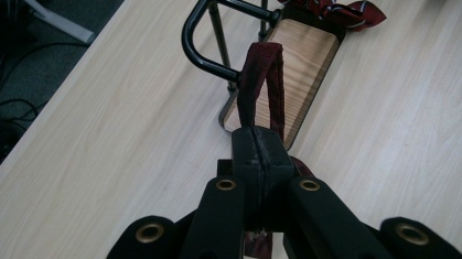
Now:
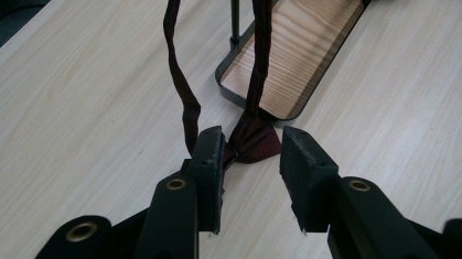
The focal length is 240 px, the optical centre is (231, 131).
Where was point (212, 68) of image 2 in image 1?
[215, 111]
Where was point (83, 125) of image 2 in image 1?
[116, 169]
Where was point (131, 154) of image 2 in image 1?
[158, 191]
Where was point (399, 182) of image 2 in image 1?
[382, 194]
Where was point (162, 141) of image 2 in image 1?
[181, 177]
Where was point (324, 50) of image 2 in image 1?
[308, 85]
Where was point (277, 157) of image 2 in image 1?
hidden
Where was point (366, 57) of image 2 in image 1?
[345, 87]
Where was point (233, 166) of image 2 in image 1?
hidden
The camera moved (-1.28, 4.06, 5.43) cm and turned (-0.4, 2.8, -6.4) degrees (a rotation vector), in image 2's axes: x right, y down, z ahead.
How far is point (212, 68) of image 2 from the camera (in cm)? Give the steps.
Same point in image 1: (215, 111)
Lens distortion: small
With the camera's turn undone = (215, 111) rotated by (0.4, -2.8, 6.4) degrees = (206, 107)
Shift in y = 107 - 68 = 39 px
Pixels from centre = 107 - 131 = -24 px
Depth = (focal length × move down - pixels from centre × move ahead) / shift = (240 × 4.06 - (-24) × 5.43) / 39 = (974.4 - (-130.32)) / 39 = 1104.72 / 39 = 28.3 cm
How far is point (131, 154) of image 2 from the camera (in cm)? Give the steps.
Same point in image 1: (158, 191)
Lens distortion: small
With the camera's turn undone = (158, 191) rotated by (0.4, -2.8, 6.4) degrees = (139, 181)
Shift in y = 181 - 154 = 27 px
Pixels from centre = 181 - 131 = 50 px
Depth = (focal length × move down - pixels from centre × move ahead) / shift = (240 × 4.06 - 50 × 5.43) / 27 = (974.4 - 271.5) / 27 = 702.9 / 27 = 26.0 cm
